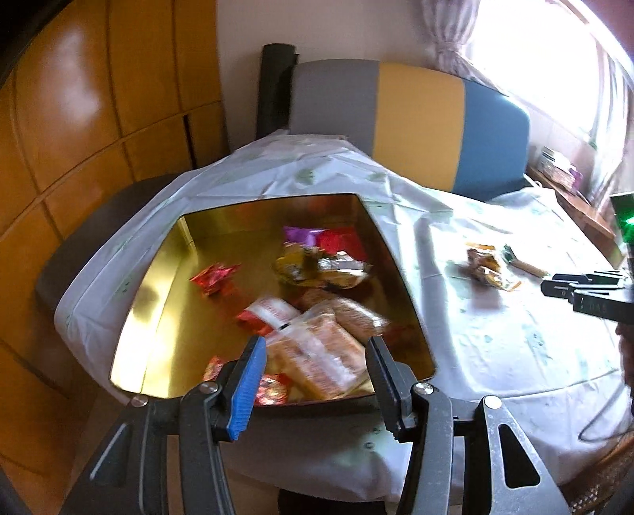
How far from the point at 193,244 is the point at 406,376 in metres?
0.364

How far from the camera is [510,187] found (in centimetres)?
79.0

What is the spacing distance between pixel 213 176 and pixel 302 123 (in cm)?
57.9

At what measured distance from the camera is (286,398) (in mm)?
180

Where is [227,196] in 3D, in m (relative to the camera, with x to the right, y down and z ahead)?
(-0.177, -0.162, 0.452)

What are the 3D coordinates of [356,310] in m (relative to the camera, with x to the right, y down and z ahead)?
(0.038, 0.031, 0.221)

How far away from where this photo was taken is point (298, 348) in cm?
19.1

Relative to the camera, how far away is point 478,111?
0.667 m

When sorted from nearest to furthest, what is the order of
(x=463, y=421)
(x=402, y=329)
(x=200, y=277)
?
1. (x=463, y=421)
2. (x=402, y=329)
3. (x=200, y=277)

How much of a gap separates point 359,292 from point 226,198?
0.333 m

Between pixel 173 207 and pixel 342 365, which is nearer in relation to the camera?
pixel 342 365

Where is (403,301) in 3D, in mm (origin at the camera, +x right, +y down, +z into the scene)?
(83, 23, 217)

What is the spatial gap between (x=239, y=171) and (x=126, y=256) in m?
0.342

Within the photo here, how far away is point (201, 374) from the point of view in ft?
0.680

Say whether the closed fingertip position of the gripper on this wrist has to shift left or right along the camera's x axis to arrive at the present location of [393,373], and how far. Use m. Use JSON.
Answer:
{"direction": "right", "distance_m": 0.029}

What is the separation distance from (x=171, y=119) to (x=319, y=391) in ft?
3.901

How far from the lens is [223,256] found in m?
0.327

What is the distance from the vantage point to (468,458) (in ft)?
0.163

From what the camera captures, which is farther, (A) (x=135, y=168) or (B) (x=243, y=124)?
(B) (x=243, y=124)

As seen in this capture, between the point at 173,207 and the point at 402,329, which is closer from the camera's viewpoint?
the point at 402,329

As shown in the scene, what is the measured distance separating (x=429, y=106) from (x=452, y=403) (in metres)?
1.075

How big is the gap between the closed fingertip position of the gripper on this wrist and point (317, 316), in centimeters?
8.6

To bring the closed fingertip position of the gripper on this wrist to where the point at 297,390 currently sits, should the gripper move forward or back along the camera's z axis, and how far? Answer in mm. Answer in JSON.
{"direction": "forward", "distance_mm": 51}

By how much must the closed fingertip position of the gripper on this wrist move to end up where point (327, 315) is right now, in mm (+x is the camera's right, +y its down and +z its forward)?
(12, 1, 87)

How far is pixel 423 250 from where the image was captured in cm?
32.9

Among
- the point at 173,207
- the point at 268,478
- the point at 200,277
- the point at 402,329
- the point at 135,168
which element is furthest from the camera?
the point at 135,168

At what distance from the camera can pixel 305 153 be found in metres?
0.640
